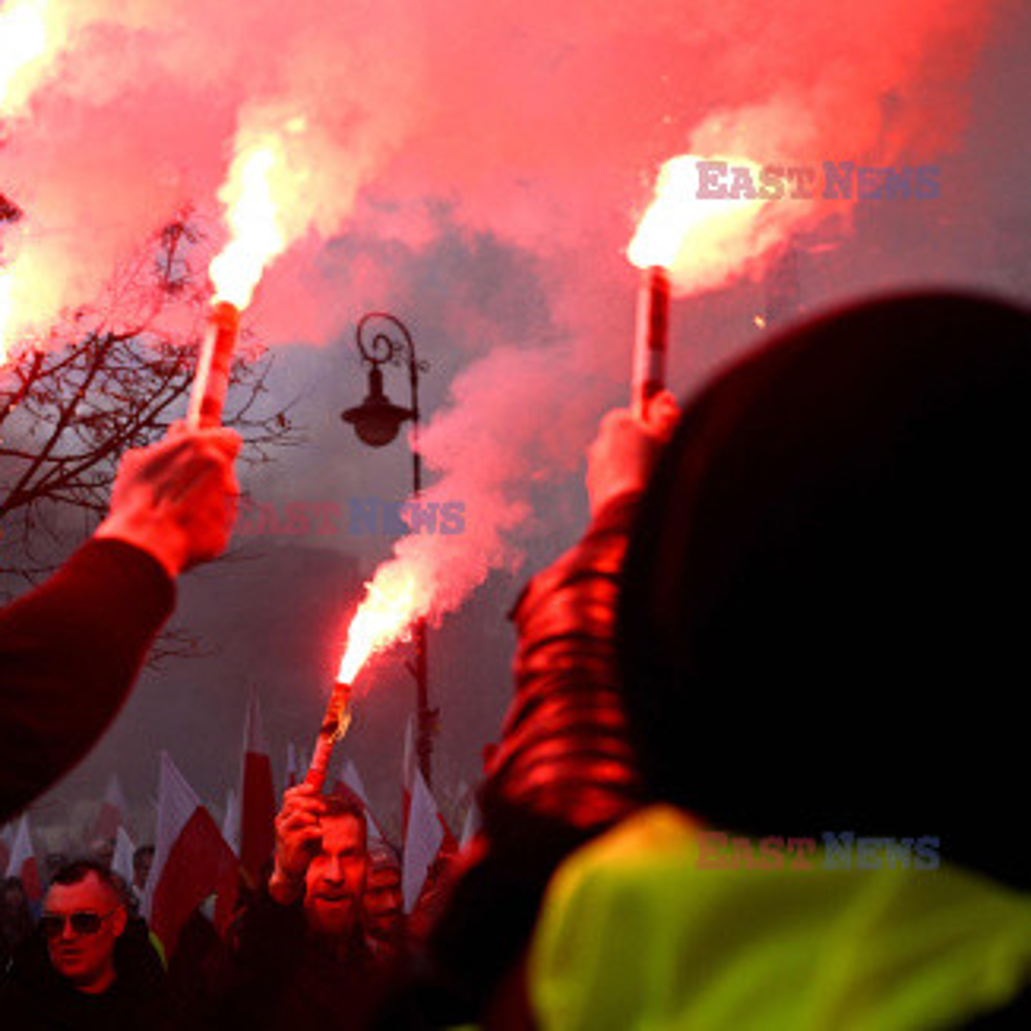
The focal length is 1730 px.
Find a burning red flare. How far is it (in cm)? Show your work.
Pixel: (238, 264)
Edges: (200, 425), (270, 137)
Size in the image = √((270 - 200)² + (425 - 137)²) = 296 px
Actual size ≈ 32.1 cm
Depth = focal length × actual size / size in the image = 1730 × 32.1 / 296 = 187.6 cm
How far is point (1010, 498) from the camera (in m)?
0.97
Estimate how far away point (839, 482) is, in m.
0.99
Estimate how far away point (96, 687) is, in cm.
125.6
